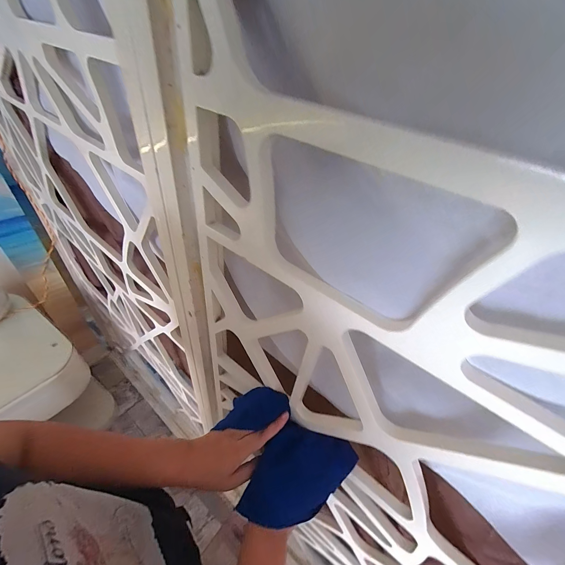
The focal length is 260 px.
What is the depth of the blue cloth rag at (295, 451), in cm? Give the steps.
Endpoints: (217, 422), (325, 504)
Physical size ≈ 20.9 cm
Size in pixels = √((325 − 217)² + (504 − 422)²) = 136 px
Distance = focal length × physical size / size in pixels = 260 × 20.9 / 136 = 40.0 cm
